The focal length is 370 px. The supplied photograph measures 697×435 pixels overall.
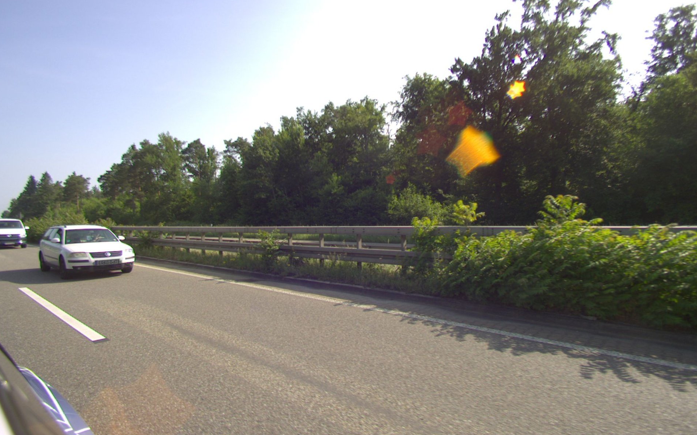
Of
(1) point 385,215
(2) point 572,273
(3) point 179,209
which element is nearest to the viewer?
(2) point 572,273

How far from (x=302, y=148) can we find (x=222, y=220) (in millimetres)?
24734

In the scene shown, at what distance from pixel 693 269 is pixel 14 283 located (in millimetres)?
14024

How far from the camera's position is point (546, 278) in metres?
5.44

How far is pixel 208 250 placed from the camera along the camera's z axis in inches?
520

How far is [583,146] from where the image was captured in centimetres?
2963

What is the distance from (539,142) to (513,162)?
235 cm

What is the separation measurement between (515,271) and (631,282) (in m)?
1.39

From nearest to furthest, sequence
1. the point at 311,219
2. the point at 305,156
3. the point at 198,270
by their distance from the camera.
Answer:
the point at 198,270 < the point at 311,219 < the point at 305,156

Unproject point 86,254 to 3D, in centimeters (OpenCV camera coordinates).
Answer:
(-878, 122, 1213)

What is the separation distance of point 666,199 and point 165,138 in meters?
80.2

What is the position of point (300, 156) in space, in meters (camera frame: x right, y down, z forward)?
(-6.69, -8.22, 50.59)

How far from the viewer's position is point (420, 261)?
7440 millimetres

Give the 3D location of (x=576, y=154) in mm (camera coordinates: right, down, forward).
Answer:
(18423, -4941, 29843)

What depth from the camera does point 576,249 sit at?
5.18 m

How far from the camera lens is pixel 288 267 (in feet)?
31.1

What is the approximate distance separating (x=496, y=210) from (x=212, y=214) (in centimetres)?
5115

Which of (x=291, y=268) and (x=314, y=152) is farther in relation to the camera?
(x=314, y=152)

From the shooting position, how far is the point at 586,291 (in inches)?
204

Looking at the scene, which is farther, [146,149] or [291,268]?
[146,149]

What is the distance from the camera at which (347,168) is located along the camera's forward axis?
54.7 meters

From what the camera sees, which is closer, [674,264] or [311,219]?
[674,264]

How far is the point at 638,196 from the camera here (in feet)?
88.1
